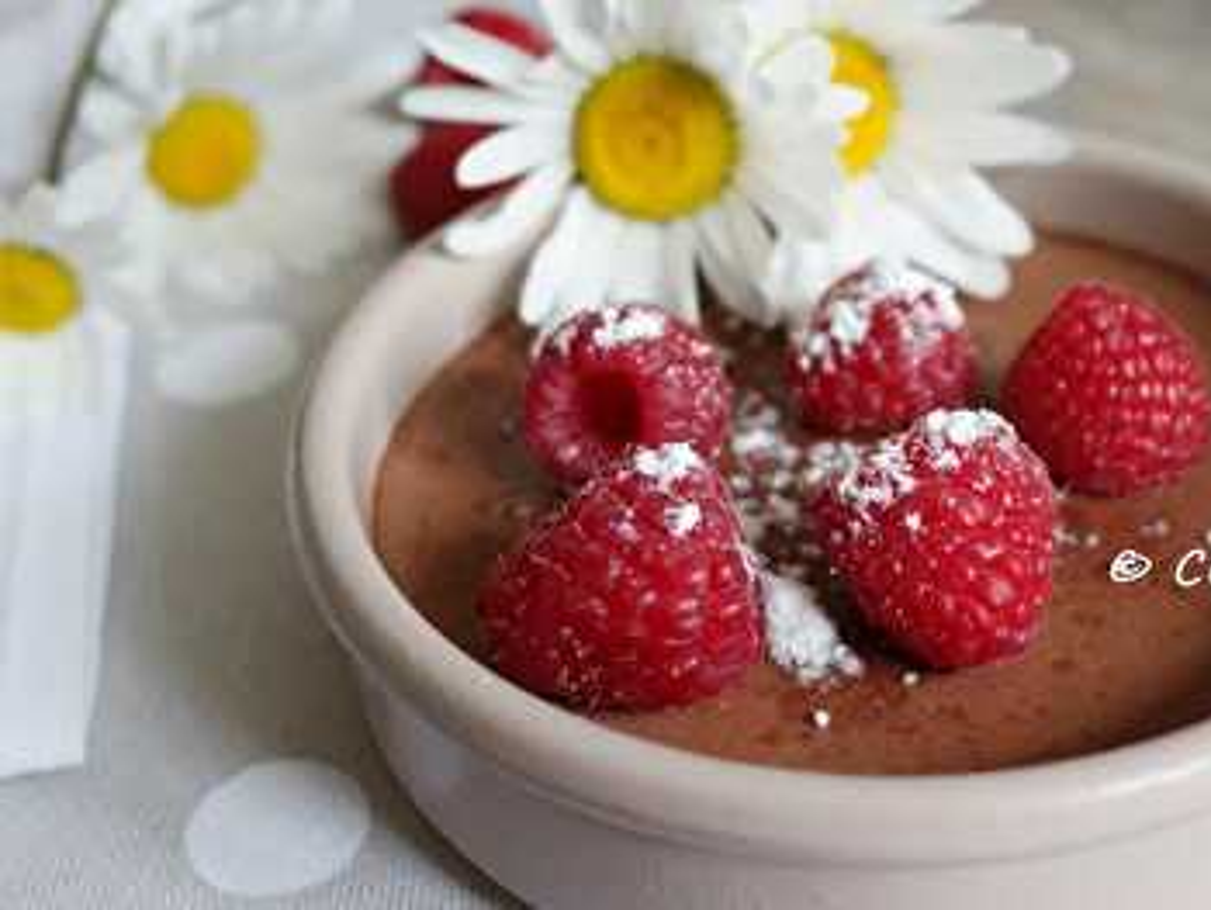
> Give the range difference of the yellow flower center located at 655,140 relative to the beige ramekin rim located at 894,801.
Approximately 7 centimeters.
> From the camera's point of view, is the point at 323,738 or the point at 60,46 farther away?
The point at 60,46.
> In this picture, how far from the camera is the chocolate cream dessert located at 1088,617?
Approximately 31 centimeters.
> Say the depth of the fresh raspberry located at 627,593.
Approximately 29 centimeters.
